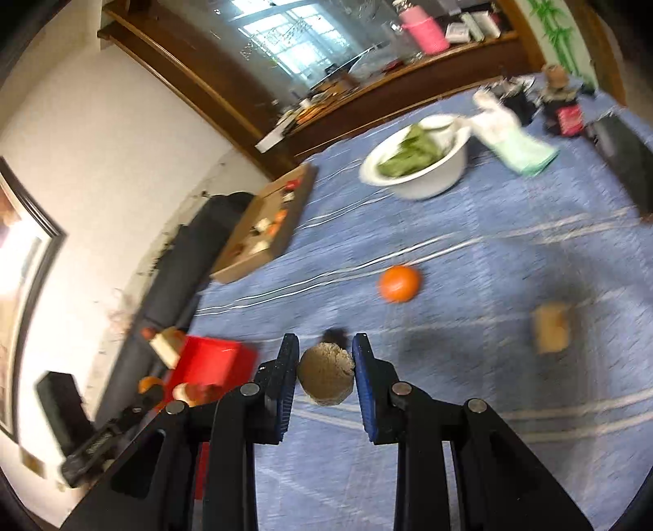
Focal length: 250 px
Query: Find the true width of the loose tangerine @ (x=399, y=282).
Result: 4.0 cm
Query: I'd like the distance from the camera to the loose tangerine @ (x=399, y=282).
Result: 20.3 cm
